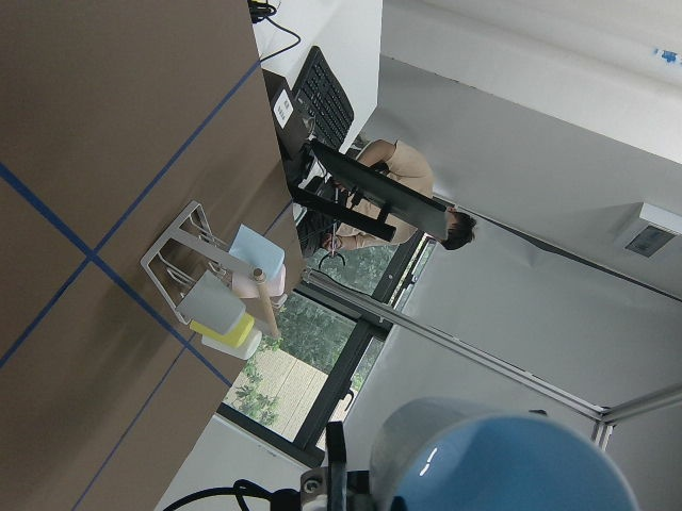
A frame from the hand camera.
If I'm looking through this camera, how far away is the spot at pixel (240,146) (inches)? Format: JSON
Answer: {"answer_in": 33.5}
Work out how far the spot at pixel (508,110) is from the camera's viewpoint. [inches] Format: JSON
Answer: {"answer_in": 88.7}
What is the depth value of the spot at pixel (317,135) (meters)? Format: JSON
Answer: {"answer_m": 1.373}
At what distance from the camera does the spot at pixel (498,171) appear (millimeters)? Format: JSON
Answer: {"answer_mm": 2636}
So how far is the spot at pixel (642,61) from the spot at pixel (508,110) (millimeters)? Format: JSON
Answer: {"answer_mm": 585}
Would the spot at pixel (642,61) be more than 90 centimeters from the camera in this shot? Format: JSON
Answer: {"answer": true}
